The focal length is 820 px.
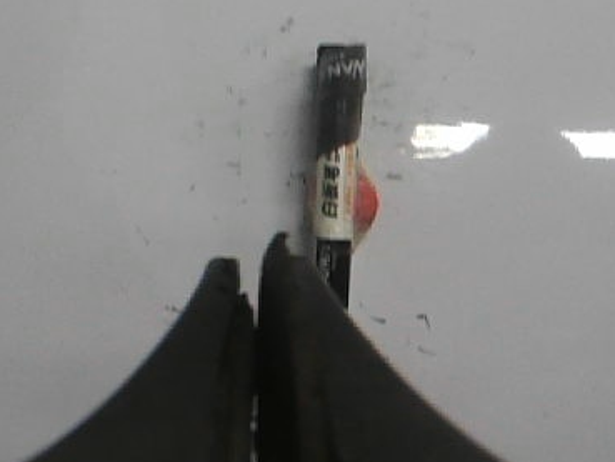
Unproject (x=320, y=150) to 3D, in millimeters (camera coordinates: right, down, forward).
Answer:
(5, -32, 327)

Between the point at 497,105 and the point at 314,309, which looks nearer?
the point at 314,309

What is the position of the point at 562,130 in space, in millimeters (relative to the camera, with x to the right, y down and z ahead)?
(105, -42, 342)

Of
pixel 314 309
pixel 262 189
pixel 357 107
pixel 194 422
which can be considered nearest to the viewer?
pixel 194 422

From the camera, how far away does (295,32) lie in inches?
13.71

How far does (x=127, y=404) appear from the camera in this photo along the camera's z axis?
3.12 inches

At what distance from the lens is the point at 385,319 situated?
34.8 cm

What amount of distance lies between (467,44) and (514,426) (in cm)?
15.6

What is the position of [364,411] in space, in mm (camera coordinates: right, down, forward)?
(5, 17, 79)

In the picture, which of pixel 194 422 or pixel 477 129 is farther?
pixel 477 129

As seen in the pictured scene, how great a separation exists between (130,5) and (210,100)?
56mm

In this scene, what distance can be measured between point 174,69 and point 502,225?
15.5 cm

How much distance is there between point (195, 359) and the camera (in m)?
0.09

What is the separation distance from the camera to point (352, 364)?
90 millimetres

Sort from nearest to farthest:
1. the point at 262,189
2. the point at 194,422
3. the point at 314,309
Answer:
the point at 194,422 < the point at 314,309 < the point at 262,189

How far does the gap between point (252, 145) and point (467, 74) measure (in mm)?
96

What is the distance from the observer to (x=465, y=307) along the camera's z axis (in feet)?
1.13

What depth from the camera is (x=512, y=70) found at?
1.126 feet

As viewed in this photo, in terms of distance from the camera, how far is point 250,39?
1.147 ft

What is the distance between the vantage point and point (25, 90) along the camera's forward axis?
0.36 m

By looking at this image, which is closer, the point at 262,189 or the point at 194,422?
the point at 194,422

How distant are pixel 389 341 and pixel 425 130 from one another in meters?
0.09

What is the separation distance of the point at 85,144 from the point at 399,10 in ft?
0.49
